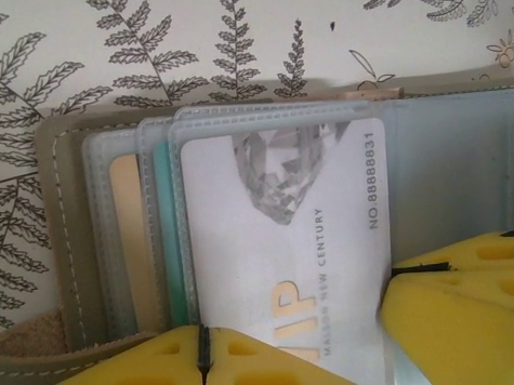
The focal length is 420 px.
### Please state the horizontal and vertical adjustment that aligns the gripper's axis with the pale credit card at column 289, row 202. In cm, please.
right: 2.0, up: 2.8

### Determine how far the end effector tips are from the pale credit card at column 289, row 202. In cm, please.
3.8

